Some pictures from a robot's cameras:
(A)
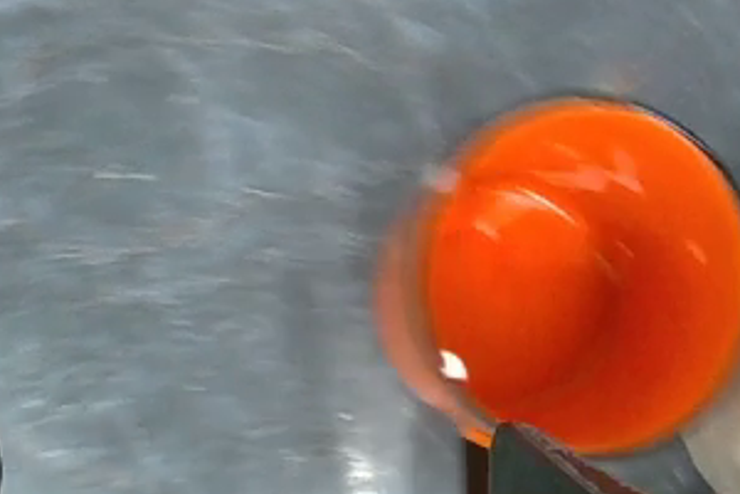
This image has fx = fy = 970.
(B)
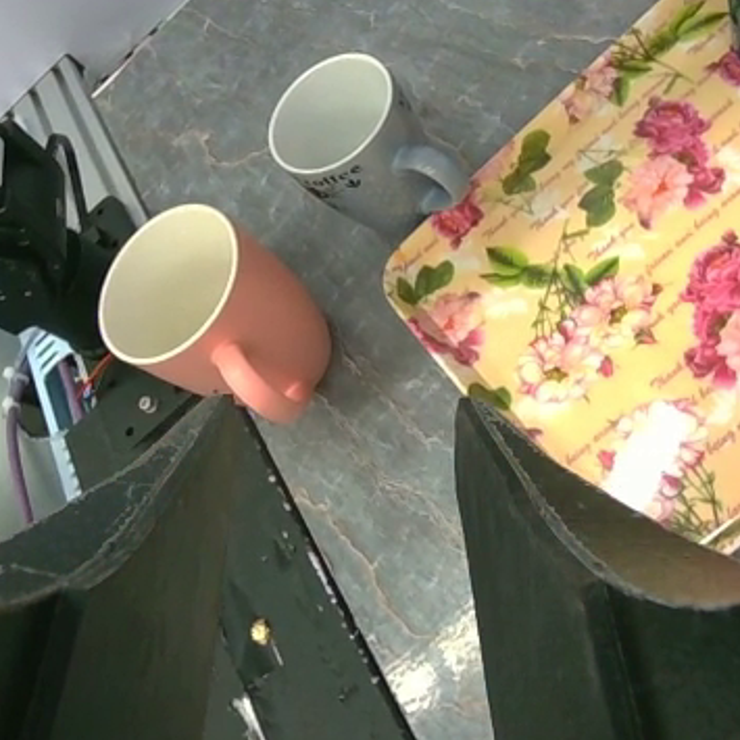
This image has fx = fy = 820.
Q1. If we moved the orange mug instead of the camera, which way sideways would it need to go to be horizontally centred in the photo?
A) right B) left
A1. A) right

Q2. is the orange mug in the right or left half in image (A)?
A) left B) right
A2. B) right

